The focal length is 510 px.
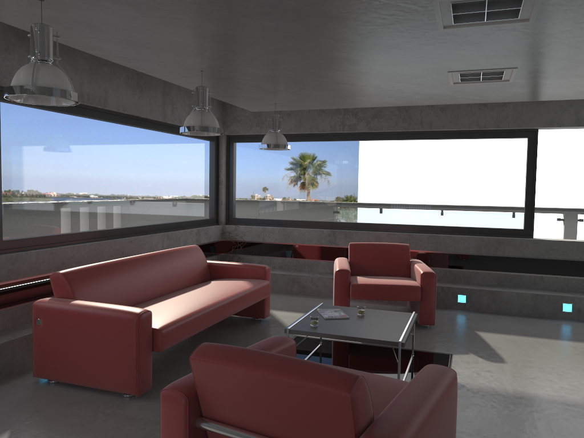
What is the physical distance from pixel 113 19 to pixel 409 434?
287cm

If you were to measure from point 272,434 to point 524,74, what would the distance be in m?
3.85

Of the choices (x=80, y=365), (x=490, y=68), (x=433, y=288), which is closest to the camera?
(x=80, y=365)

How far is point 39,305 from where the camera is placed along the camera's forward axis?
158 inches

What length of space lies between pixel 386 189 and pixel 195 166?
9.67 feet

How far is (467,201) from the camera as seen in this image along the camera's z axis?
23.9ft

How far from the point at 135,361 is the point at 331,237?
4.48 m

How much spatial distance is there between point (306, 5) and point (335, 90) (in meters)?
2.50

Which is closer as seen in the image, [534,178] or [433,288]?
[433,288]

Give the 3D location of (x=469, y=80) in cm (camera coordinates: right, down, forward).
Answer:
(169, -131, 481)

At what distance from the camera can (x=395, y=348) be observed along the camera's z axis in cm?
512

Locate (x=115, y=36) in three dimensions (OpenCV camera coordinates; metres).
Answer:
(-1.24, -1.28, 3.54)

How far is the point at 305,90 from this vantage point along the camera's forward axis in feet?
17.6

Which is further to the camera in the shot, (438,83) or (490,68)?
(438,83)

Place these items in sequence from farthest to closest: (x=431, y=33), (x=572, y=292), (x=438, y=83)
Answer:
(x=572, y=292)
(x=438, y=83)
(x=431, y=33)

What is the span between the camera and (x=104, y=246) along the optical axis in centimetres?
571

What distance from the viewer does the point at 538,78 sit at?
4.62 metres

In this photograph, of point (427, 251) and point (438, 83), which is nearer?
point (438, 83)

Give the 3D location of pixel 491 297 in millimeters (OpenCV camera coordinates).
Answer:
(2635, 1037, 6687)

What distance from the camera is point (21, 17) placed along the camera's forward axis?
3.17 meters

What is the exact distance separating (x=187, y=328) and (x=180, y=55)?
2.22m

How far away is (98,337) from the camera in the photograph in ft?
12.5

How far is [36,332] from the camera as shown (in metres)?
4.05
